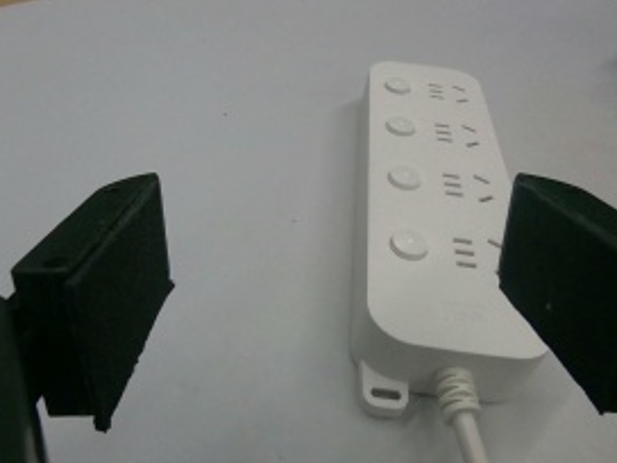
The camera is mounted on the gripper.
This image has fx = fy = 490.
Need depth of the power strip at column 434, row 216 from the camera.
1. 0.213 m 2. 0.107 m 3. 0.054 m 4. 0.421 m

1. 0.213 m

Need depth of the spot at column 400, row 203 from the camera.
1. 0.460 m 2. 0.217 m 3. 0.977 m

2. 0.217 m

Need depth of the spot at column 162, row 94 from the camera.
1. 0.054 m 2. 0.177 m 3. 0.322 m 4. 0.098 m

3. 0.322 m

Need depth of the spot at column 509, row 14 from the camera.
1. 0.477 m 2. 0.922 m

1. 0.477 m

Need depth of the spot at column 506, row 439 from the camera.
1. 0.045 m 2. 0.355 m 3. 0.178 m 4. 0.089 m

3. 0.178 m

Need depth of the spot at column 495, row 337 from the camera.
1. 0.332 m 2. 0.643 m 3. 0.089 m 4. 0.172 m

4. 0.172 m

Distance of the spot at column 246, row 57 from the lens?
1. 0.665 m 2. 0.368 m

2. 0.368 m

